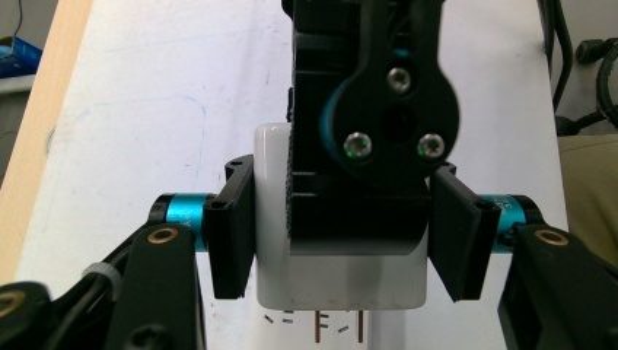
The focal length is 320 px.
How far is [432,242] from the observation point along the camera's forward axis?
0.088 m

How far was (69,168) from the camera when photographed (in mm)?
348

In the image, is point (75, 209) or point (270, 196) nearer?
point (270, 196)

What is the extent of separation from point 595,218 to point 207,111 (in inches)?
16.32

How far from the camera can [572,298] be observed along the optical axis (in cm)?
5.3

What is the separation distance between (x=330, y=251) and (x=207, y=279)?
23.0 cm

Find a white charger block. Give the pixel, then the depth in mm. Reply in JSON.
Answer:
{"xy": [338, 285], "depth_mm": 89}

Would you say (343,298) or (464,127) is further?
(464,127)

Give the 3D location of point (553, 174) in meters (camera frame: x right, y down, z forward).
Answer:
(0.177, -0.001, 0.227)

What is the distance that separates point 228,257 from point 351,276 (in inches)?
1.40

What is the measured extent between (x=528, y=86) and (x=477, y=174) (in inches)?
3.22

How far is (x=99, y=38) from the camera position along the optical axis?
387 mm

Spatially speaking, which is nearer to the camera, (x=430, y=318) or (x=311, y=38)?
(x=311, y=38)

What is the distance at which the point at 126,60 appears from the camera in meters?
0.366

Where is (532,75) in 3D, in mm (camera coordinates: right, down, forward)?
(176, -79, 248)

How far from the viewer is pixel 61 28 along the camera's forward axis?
42.4cm

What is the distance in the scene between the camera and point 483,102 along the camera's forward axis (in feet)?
0.827

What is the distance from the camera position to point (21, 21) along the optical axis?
1.563 metres
